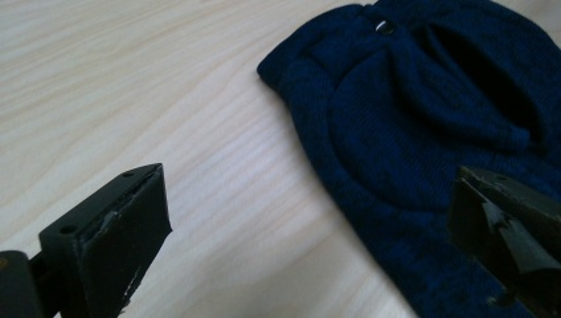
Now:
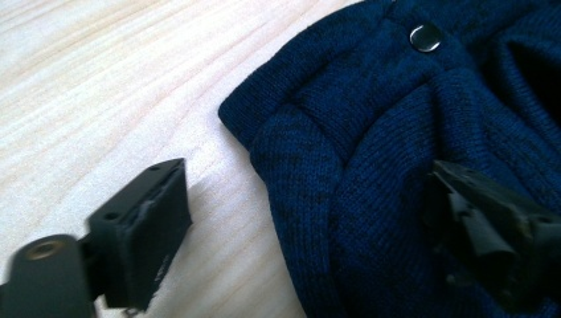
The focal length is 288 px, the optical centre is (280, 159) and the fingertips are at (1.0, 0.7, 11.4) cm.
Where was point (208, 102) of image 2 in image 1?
[248, 67]
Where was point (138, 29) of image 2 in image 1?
[202, 27]
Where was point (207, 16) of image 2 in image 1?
[246, 21]
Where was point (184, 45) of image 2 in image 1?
[232, 36]
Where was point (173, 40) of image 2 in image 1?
[225, 33]
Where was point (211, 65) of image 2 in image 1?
[250, 47]
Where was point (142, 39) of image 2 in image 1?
[205, 32]
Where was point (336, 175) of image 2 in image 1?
[331, 88]
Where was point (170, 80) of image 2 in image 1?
[223, 55]
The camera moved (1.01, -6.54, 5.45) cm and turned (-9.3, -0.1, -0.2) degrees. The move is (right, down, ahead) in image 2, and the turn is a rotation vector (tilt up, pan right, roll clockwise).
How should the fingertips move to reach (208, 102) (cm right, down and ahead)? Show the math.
Same point in image 1: (248, 67)
Lens distortion: small
Corrected for the turn = (248, 67) rotated by (9.3, 0.1, 0.2) degrees = (247, 12)
Shift in y = 12 - 102 = -90 px
Pixels from centre = 12 - 159 = -147 px
Depth = (focal length × move down - pixels from centre × move ahead) / shift = (288 × (-6.54) - (-147) × 5.45) / (-90) = (-1883.52 - (-801.15)) / (-90) = -1082.37 / (-90) = 12.0 cm
Right of the camera = (x - centre x) × depth / focal length = (208 - 280) × 12.0 / 288 = -3.0 cm
Down from the camera = (y - centre y) × depth / focal length = (102 - 159) × 12.0 / 288 = -2.4 cm
Offset = (right, down, depth) - fingertips = (-3.0, -2.4, 12.0) - (1.0, 0.7, 11.4) = (-4.0, -3.1, 0.6) cm
Would the fingertips close on that exact spot? no
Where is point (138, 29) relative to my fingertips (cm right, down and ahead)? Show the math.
Same point in image 1: (202, 27)
Lens distortion: small
Corrected for the turn = (202, 27) rotated by (9.3, 0.1, 0.2) degrees = (196, -35)
Shift in y = -35 - 29 = -64 px
Pixels from centre = -35 - 159 = -194 px
Depth = (focal length × move down - pixels from centre × move ahead) / shift = (288 × (-6.54) - (-194) × 5.45) / (-64) = (-1883.52 - (-1057.3)) / (-64) = -826.22 / (-64) = 12.9 cm
Right of the camera = (x - centre x) × depth / focal length = (138 - 280) × 12.9 / 288 = -6.4 cm
Down from the camera = (y - centre y) × depth / focal length = (29 - 159) × 12.9 / 288 = -5.8 cm
Offset = (right, down, depth) - fingertips = (-6.4, -5.8, 12.9) - (1.0, 0.7, 11.4) = (-7.4, -6.5, 1.5) cm
Would the fingertips close on that exact spot? no
